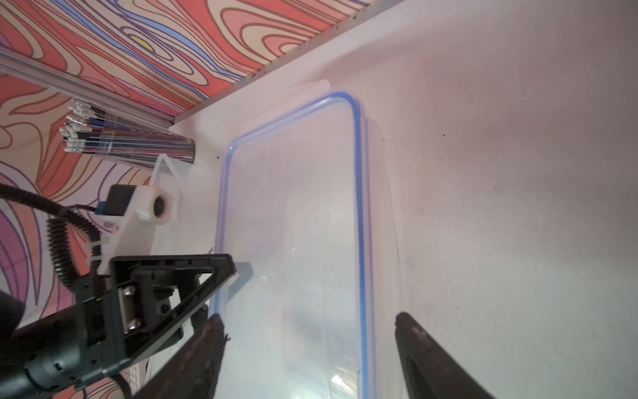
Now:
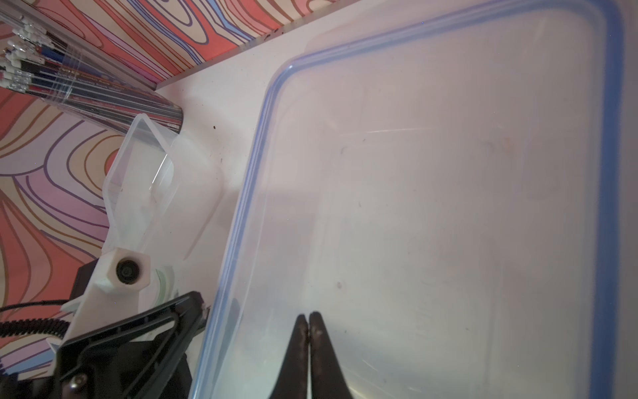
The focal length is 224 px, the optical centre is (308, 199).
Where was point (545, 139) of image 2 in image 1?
[429, 167]
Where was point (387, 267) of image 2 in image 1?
[334, 266]
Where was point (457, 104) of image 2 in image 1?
[377, 139]
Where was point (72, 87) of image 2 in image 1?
[111, 143]
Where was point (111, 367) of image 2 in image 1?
moved
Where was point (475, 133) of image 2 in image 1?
[387, 162]
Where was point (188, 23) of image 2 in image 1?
[191, 73]
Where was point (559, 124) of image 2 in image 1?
[437, 155]
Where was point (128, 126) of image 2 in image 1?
[153, 164]
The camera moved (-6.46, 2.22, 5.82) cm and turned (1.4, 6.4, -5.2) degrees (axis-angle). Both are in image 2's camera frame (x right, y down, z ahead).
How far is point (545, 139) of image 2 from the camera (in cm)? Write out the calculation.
In image 1: (429, 167)
Lens distortion: small
With the camera's turn undone = (429, 167) rotated by (-1.4, -6.4, 5.2) degrees = (400, 183)
Disparity in x = 400 - 545 = -145 px
Pixels from centre = 400 - 308 = 92 px
Depth = (focal length * move right - pixels from centre * move ahead) / disparity = (224 * (-6.46) - 92 * 5.82) / (-145) = (-1447.04 - 535.44) / (-145) = -1982.48 / (-145) = 13.7 cm
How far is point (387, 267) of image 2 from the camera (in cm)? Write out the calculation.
In image 1: (334, 266)
Lens distortion: small
With the camera's turn undone = (334, 266) rotated by (-1.4, -6.4, 5.2) degrees = (303, 273)
Disparity in x = 303 - 387 = -84 px
Pixels from centre = 303 - 308 = -5 px
Depth = (focal length * move right - pixels from centre * move ahead) / disparity = (224 * (-6.46) - (-5) * 5.82) / (-84) = (-1447.04 - (-29.1)) / (-84) = -1417.94 / (-84) = 16.9 cm
